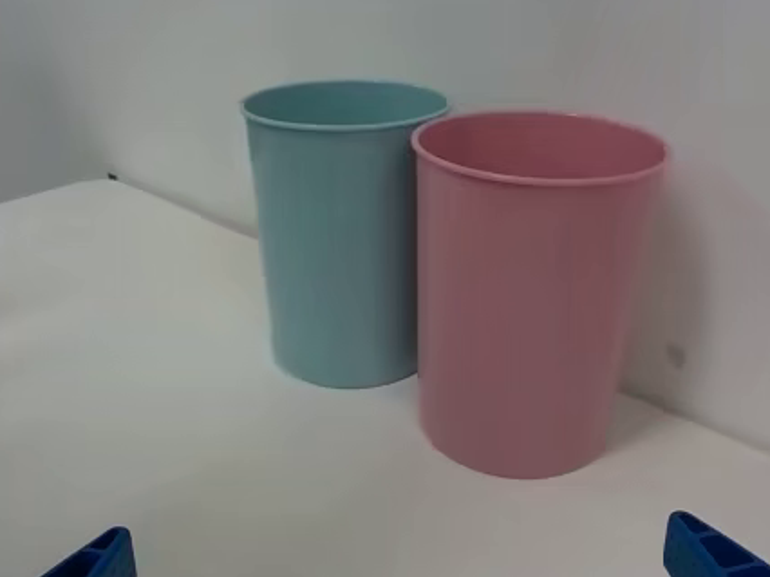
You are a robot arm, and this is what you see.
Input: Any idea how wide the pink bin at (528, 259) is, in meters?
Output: Looks like 0.140 m.
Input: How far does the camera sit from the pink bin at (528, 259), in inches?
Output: Maybe 16.3 in.
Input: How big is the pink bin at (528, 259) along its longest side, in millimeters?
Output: Somewhere around 264 mm.
